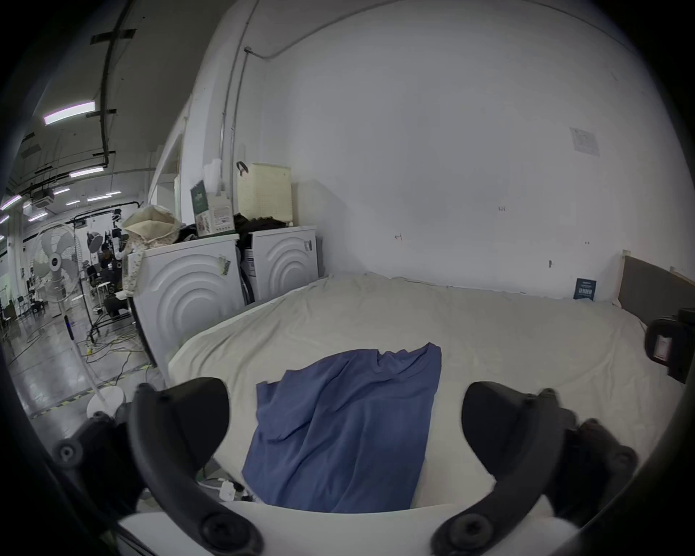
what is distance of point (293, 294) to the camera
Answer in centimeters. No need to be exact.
Maybe 99 cm.

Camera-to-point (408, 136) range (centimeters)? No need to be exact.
The camera is 106 cm from point (408, 136).

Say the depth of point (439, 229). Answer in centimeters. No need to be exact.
The depth is 113 cm.

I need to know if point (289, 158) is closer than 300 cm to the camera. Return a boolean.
true

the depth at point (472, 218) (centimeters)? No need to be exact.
About 101 cm.

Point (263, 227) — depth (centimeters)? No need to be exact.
Point (263, 227) sits about 112 cm away.

